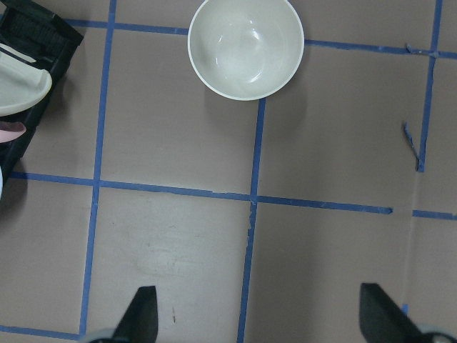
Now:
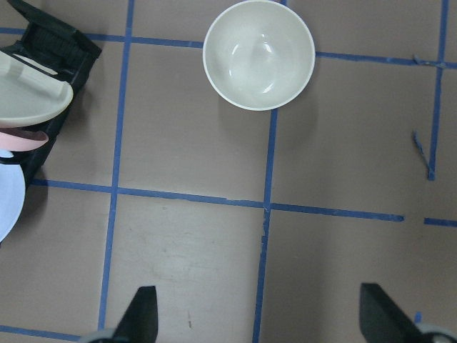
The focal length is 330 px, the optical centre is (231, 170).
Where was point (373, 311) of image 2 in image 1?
on the gripper
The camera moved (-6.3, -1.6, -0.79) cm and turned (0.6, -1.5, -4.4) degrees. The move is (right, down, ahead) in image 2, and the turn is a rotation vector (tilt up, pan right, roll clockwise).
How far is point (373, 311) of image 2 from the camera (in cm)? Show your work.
Match in image 1: it moves with the camera, so can't triangulate
Estimated depth: about 13.1 cm
